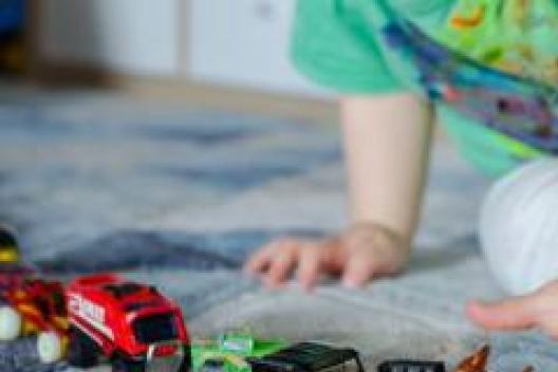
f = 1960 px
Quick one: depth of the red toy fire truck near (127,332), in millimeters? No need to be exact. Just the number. 763
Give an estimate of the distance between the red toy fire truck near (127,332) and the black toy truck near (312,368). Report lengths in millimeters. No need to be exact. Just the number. 76
